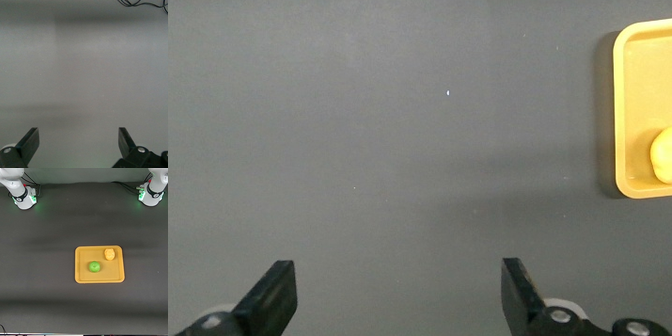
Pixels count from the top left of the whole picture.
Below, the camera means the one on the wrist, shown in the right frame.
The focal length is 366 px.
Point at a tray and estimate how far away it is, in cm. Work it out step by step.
Position in the image: (670, 58)
Edges: (666, 20), (666, 195)
Apparent size = 195 − 20 = 175 px
Actual size ≈ 26.1 cm
Distance from the camera = focal length × actual size ÷ apparent size = 366 × 26.1 ÷ 175 = 54.6 cm
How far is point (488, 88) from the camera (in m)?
0.564
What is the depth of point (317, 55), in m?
0.564
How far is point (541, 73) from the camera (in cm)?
55.7
